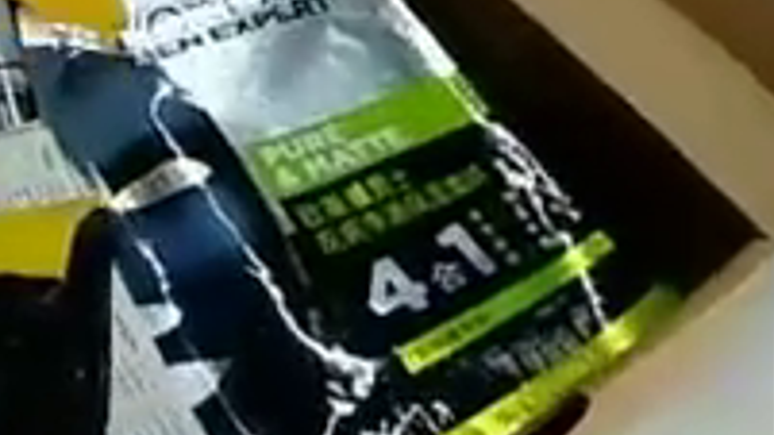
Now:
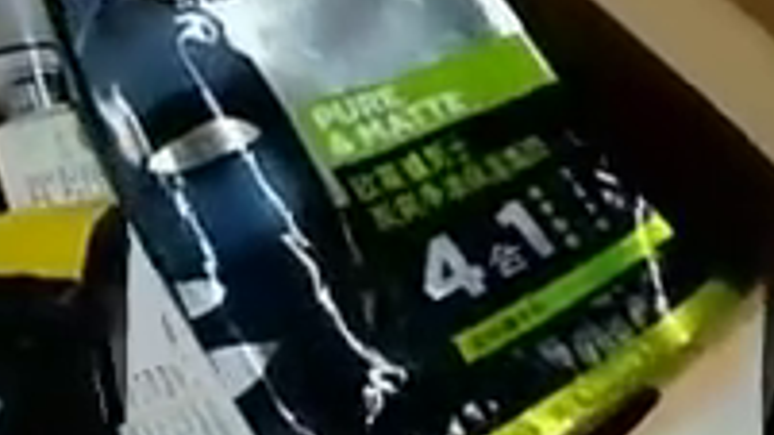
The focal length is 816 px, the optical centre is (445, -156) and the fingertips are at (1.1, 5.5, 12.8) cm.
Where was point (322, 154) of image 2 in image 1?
[270, 187]
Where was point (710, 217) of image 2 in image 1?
[657, 230]
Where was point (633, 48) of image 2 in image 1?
[580, 71]
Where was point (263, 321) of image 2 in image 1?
[218, 340]
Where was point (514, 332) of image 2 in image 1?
[457, 343]
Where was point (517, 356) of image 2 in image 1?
[462, 364]
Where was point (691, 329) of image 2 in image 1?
[631, 338]
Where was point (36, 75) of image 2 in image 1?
[7, 93]
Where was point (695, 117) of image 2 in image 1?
[638, 137]
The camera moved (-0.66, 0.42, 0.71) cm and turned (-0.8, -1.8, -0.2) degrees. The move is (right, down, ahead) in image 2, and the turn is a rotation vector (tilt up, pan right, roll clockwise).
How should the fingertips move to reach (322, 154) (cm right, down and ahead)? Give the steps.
Match in image 1: (270, 187)
Lens distortion: too large to triangulate
Depth by eye ≈ 17.4 cm
Right of the camera ≈ -2.8 cm
Down from the camera ≈ 7.0 cm
From the fingertips = (right, down, depth) − fingertips = (-2.8, 7.0, 17.4) − (1.1, 5.5, 12.8) = (-3.9, 1.5, 4.6) cm
Between the fingers? no
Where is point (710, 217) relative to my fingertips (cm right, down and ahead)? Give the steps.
Match in image 1: (657, 230)
Lens distortion: too large to triangulate
Depth by eye ≈ 17.3 cm
Right of the camera ≈ 6.3 cm
Down from the camera ≈ 8.9 cm
From the fingertips = (right, down, depth) − fingertips = (6.3, 8.9, 17.3) − (1.1, 5.5, 12.8) = (5.2, 3.4, 4.5) cm
Between the fingers? no
